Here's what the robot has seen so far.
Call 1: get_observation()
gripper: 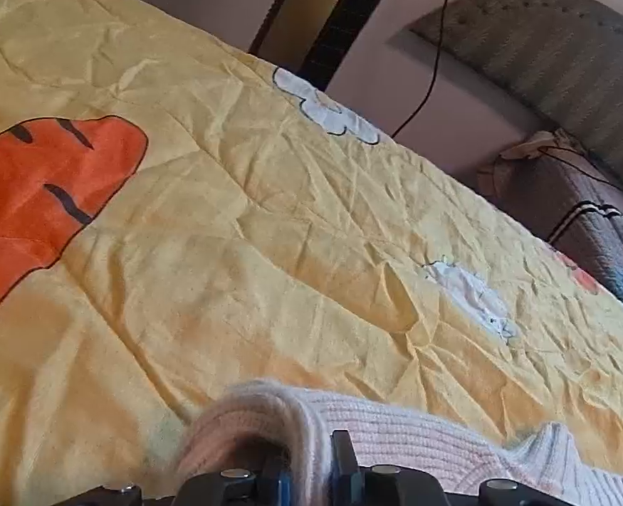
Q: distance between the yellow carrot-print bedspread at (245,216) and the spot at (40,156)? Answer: Around 104 mm, point to point.
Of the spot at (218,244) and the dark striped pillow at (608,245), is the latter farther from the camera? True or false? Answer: true
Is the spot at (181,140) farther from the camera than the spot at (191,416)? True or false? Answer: true
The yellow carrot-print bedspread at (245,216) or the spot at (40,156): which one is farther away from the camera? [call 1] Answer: It would be the yellow carrot-print bedspread at (245,216).
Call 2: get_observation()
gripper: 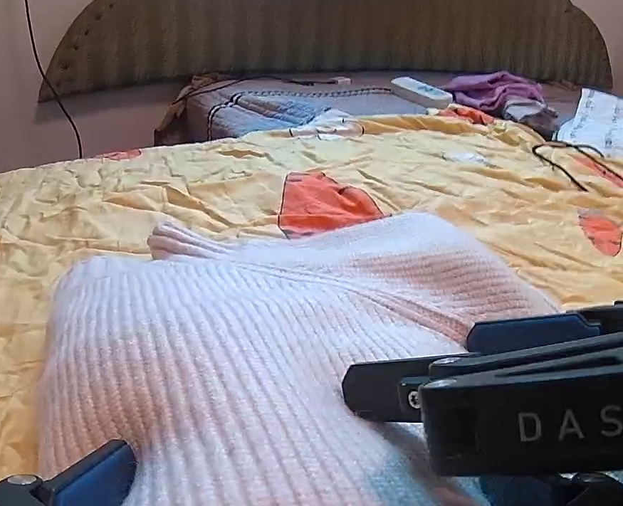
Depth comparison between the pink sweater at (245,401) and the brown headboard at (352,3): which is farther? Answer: The brown headboard, I'd say.
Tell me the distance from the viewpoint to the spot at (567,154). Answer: 619 mm.
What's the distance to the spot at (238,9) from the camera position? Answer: It's 1287 mm away.
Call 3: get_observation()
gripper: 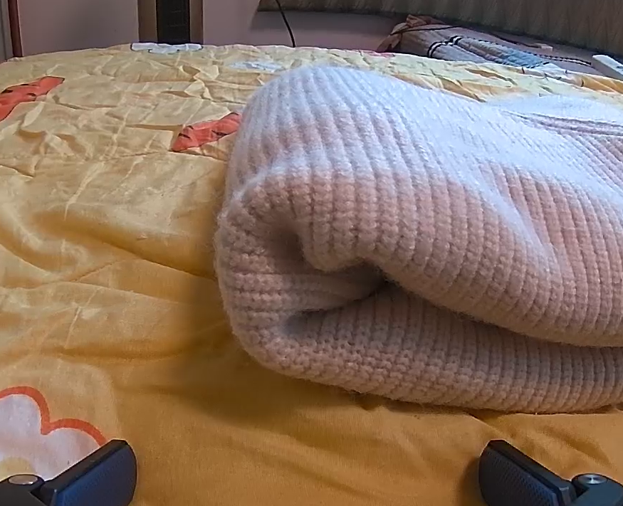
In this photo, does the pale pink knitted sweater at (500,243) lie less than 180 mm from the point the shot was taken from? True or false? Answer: true
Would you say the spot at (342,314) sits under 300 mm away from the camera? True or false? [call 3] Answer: true
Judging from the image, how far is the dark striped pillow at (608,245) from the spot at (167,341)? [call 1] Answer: Close to 800 mm.
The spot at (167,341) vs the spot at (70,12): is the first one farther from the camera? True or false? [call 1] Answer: false
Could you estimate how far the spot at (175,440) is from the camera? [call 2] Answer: Somewhere near 130 mm.
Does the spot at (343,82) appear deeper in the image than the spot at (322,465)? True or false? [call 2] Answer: true
